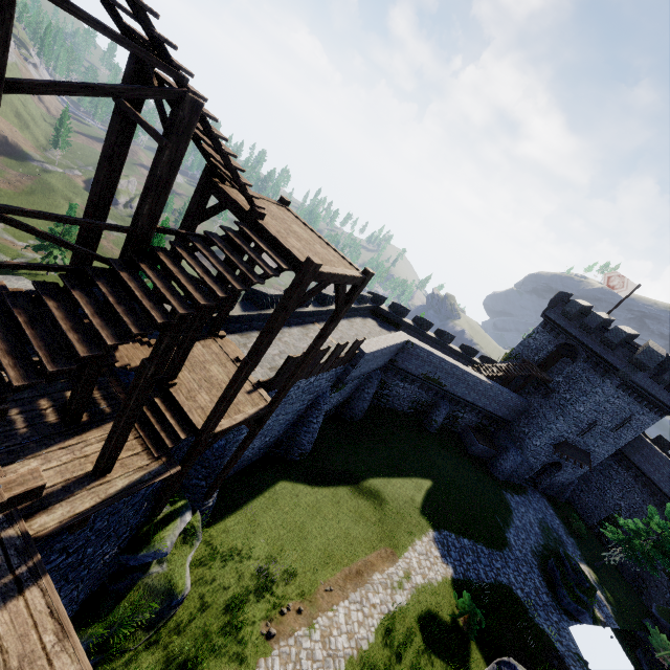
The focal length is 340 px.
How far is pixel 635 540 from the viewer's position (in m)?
27.9

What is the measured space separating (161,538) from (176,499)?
184 centimetres

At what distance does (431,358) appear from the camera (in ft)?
92.8

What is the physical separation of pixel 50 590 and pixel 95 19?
8.79 m

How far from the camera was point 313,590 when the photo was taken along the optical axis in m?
14.9

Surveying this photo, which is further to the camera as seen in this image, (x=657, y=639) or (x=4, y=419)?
(x=657, y=639)

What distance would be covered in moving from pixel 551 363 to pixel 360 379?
21360 millimetres

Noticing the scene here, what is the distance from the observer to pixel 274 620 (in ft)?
42.6

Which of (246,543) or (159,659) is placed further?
(246,543)

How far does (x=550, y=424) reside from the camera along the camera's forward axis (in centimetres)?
3120

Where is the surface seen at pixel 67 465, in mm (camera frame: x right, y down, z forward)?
(-6141, 2992, 7691)

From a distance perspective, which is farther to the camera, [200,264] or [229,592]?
[229,592]

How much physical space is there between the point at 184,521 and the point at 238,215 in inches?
439

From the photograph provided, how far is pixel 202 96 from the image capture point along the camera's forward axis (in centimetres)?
531

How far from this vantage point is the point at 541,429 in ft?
104

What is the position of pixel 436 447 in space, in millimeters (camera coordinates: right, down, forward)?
(9127, 10167, 30266)

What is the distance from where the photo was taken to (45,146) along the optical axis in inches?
3142

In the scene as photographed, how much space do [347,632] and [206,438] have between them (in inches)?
432

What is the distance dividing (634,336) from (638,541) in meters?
17.0

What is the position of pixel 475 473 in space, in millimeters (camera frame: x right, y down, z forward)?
(12806, 12616, 30469)

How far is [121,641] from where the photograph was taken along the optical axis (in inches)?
397

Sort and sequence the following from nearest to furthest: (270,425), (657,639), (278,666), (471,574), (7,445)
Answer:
(7,445) < (278,666) < (270,425) < (471,574) < (657,639)

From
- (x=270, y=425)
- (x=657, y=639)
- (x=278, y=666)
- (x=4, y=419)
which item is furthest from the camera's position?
(x=657, y=639)
